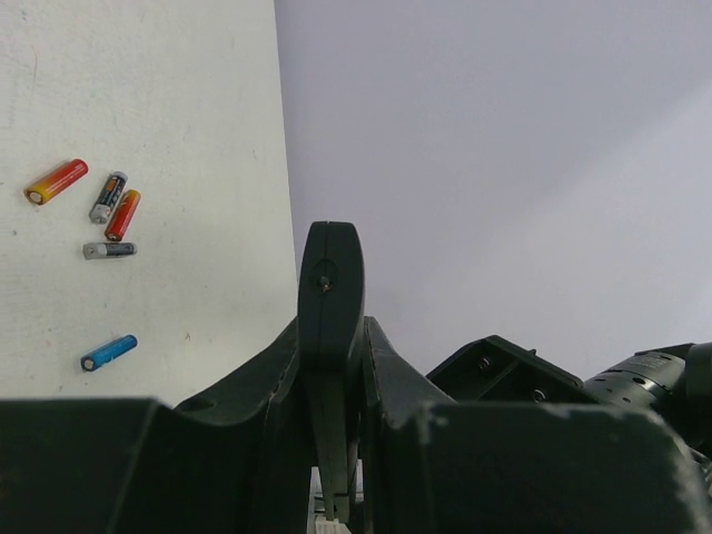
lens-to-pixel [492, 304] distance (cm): 80.0
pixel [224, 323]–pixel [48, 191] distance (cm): 26.0
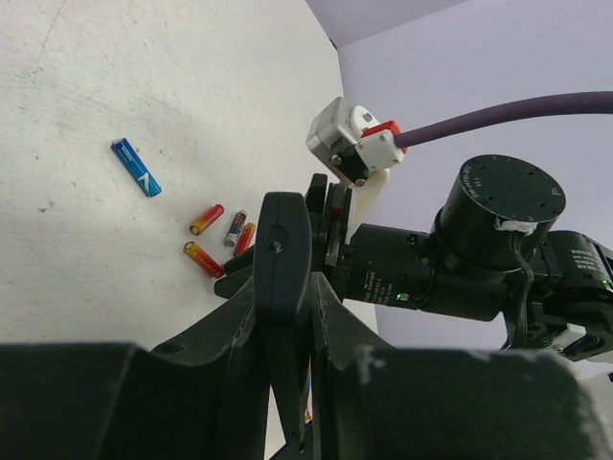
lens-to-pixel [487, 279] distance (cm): 23.4
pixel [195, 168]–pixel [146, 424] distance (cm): 31.1
